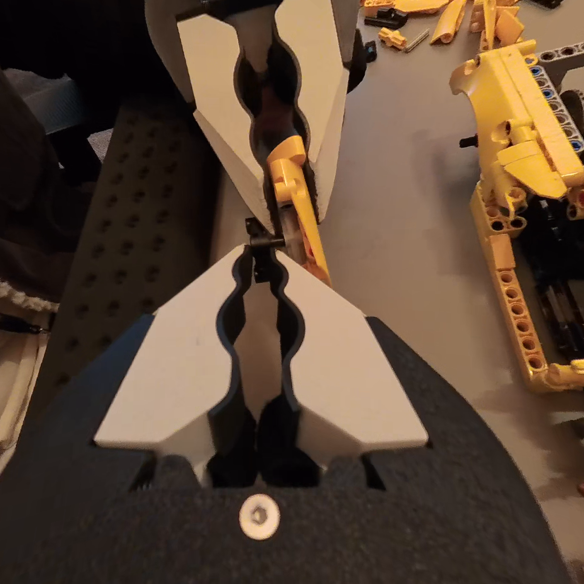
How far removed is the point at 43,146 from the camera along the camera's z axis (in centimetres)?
25.7

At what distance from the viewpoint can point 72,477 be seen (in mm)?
56

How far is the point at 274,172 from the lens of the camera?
0.134m

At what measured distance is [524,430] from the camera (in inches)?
5.82

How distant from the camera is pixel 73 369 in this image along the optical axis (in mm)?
182

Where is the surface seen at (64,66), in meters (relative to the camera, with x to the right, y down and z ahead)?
(-0.213, -0.211, 0.292)

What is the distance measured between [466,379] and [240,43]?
180mm

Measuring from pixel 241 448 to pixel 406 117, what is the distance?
0.752 feet

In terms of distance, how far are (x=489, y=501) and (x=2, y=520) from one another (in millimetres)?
78

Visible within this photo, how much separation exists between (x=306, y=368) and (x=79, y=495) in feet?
0.161

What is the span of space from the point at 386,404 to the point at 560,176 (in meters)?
0.127

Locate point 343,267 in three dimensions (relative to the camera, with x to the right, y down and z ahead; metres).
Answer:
(0.029, -0.014, 0.196)

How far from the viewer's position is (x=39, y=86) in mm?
381

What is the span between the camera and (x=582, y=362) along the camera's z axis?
0.386 feet

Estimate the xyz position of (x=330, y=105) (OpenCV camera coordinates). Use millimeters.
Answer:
(15, -78, 140)

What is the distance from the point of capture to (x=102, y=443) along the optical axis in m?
0.061

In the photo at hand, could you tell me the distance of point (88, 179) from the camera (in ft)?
1.380

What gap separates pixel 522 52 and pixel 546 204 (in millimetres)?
77
